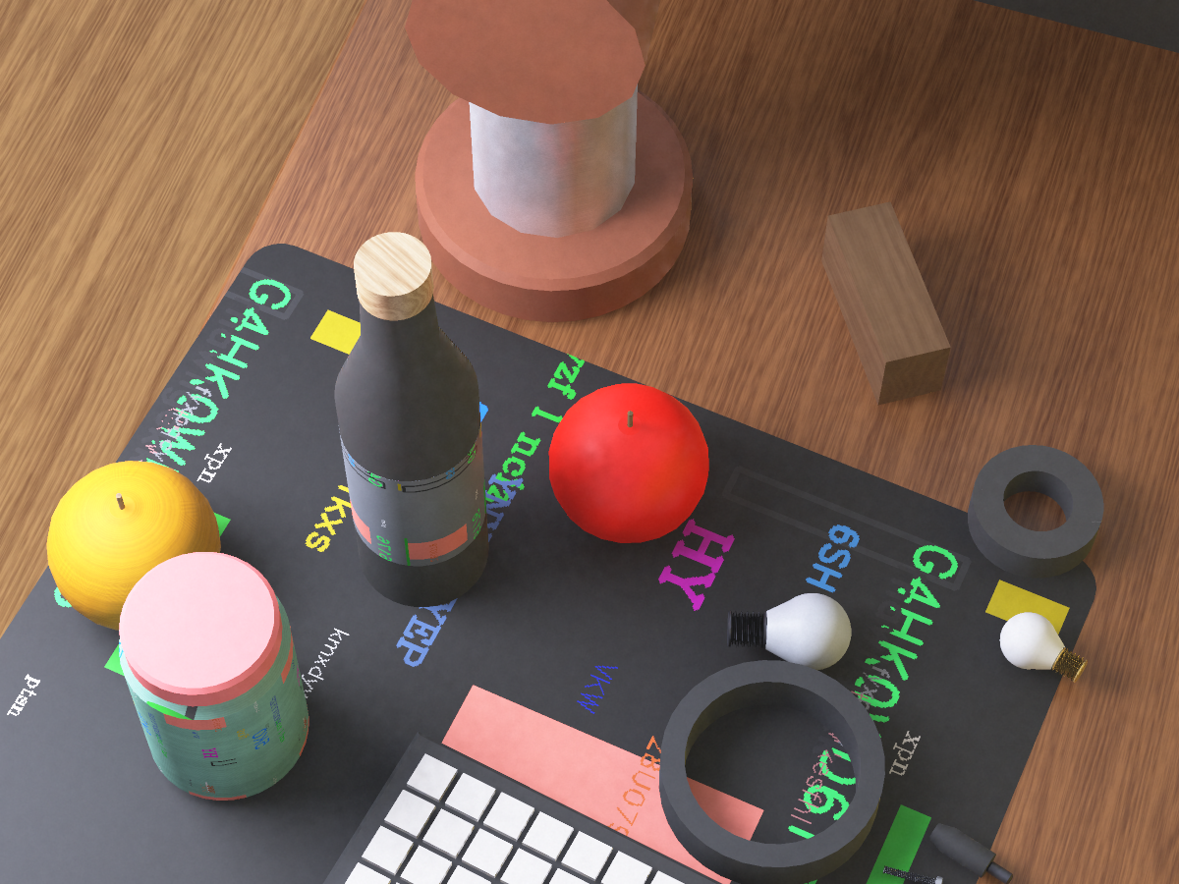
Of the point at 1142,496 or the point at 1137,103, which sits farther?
the point at 1137,103

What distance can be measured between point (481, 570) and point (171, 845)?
187 millimetres

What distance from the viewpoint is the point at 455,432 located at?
1.066 m

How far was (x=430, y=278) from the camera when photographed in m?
1.000

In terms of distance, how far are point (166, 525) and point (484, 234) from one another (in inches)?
8.84

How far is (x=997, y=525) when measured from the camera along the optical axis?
118.2 centimetres

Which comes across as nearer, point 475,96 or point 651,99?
point 475,96

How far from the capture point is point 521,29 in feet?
3.573

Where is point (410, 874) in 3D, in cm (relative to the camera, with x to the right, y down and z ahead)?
(-7.6, 18.3, 109.7)

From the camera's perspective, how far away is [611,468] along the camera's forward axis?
1.146 metres

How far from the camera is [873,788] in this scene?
1.110 m

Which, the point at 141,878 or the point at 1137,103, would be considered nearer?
the point at 141,878

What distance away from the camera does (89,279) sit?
7.328 ft

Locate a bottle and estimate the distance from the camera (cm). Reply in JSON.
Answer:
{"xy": [411, 434], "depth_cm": 105.6}

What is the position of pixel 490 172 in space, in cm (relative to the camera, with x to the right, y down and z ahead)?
(-4.7, -12.7, 122.1)

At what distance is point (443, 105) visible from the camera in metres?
1.329

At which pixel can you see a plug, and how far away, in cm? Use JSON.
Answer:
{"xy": [968, 853], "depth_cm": 110.8}

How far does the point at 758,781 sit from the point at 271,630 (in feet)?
0.762

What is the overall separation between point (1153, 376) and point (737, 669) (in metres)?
0.267
